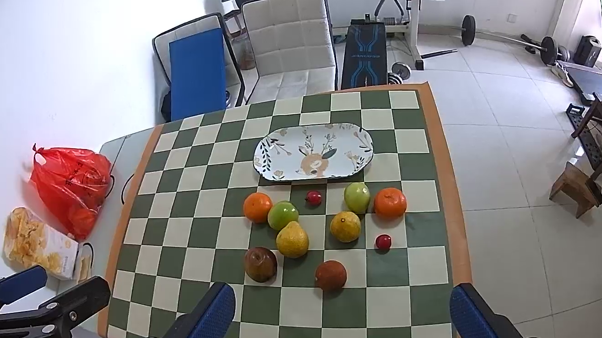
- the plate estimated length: 28 cm
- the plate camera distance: 65 cm
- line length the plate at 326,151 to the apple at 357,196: 17 cm
